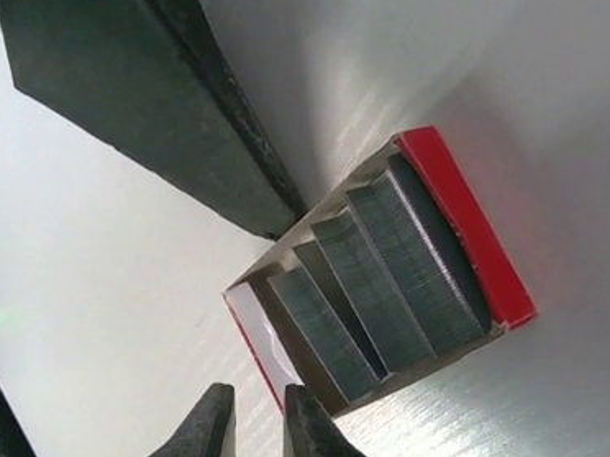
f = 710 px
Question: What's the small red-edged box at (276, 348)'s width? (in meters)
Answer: 0.039 m.

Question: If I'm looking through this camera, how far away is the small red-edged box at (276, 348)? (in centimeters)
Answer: 16.2 cm.

